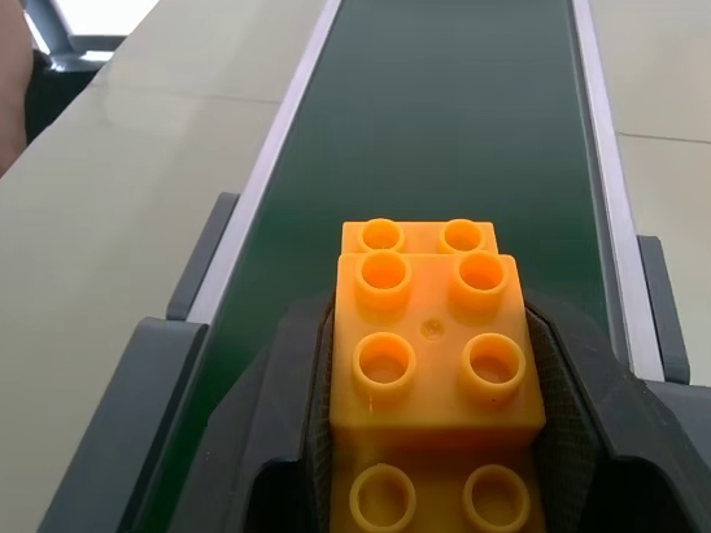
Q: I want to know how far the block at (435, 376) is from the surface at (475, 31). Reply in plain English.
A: Just about 136 millimetres.
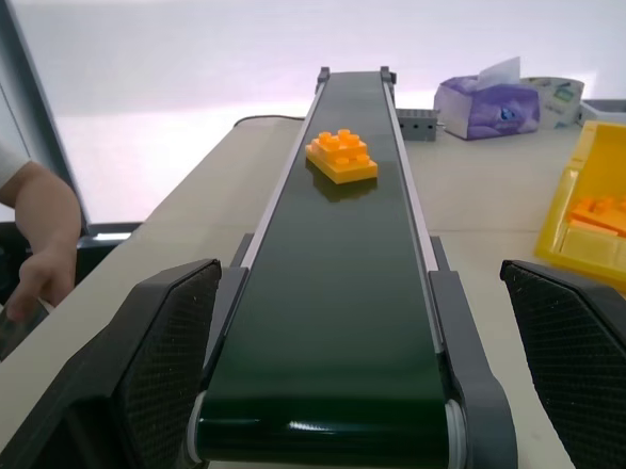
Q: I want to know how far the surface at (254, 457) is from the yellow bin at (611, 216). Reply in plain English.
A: Just about 321 millimetres.
